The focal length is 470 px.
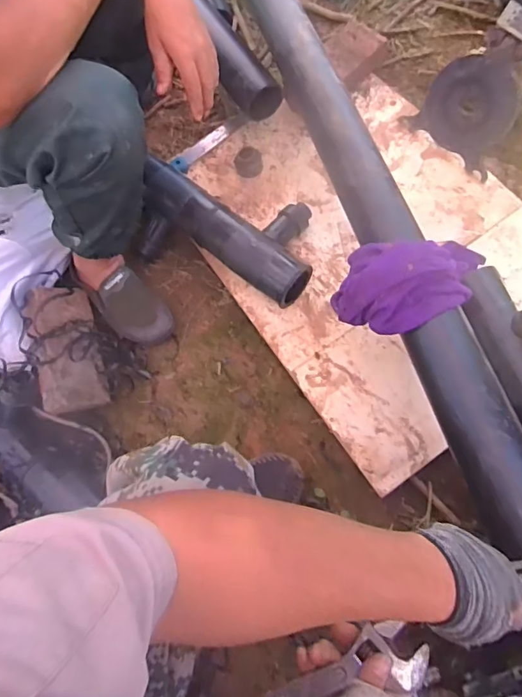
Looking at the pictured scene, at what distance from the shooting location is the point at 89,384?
0.881m

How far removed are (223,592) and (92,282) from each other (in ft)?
2.357

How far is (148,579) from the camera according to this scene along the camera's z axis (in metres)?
0.277

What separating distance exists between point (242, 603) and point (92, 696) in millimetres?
106

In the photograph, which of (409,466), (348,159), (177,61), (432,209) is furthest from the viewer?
(432,209)

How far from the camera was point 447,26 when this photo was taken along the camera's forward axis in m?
0.984

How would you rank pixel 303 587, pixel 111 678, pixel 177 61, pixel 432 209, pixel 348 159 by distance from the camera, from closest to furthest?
pixel 111 678, pixel 303 587, pixel 177 61, pixel 348 159, pixel 432 209

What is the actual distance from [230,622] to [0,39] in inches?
22.01

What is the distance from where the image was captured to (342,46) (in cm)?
93.7

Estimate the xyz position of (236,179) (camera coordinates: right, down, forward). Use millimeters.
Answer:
(-53, -368, 984)

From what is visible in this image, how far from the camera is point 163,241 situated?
975 mm

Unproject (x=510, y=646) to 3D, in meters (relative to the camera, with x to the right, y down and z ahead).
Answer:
(0.280, 0.331, 0.578)

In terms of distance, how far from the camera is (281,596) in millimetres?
320

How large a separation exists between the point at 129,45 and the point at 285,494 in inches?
32.35

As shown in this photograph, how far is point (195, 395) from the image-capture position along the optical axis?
895mm

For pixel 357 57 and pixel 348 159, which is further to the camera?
pixel 357 57

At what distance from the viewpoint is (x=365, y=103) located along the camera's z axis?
96.4 centimetres

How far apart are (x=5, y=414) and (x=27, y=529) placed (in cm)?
67.0

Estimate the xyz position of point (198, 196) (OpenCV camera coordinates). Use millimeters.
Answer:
(-120, -296, 880)

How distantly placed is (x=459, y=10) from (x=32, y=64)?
969 mm

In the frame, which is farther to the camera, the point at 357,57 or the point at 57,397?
the point at 357,57

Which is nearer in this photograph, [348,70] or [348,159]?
[348,159]

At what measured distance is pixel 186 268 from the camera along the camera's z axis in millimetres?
966
